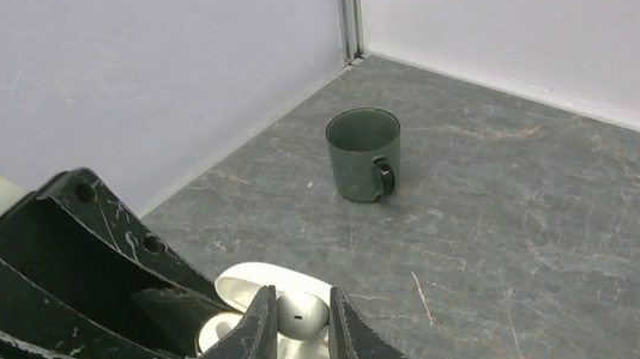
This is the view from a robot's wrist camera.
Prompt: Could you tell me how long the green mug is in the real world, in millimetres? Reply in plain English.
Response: In the real world, the longest dimension of the green mug is about 117 mm.

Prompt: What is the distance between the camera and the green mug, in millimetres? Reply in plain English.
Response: The green mug has a depth from the camera of 597 mm.

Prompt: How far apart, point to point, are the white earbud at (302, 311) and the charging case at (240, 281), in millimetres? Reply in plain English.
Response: Taking depth into account, the white earbud at (302, 311) and the charging case at (240, 281) are 29 mm apart.

